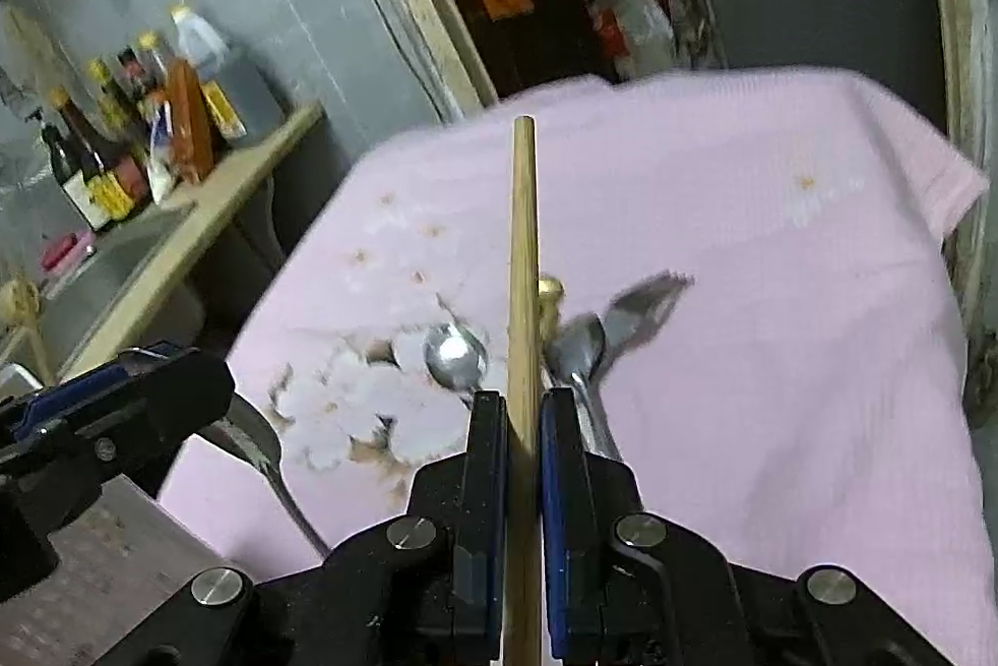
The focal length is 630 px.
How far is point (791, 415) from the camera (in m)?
0.248
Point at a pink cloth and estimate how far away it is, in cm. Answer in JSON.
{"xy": [791, 416], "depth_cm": 24.8}
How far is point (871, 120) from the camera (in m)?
0.394
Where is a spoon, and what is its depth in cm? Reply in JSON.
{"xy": [452, 352], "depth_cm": 36.5}
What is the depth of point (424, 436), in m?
0.330
